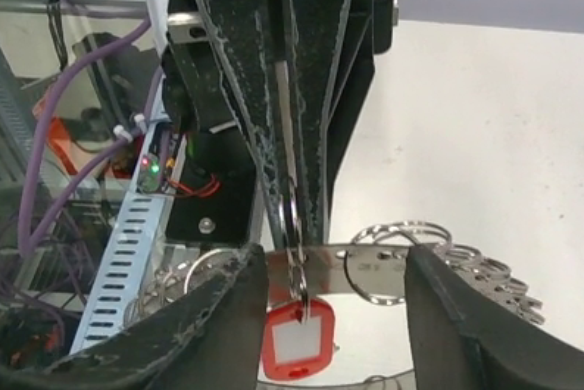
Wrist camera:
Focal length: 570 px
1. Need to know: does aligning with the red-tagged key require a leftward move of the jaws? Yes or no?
yes
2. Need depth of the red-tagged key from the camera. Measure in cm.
16.4 cm
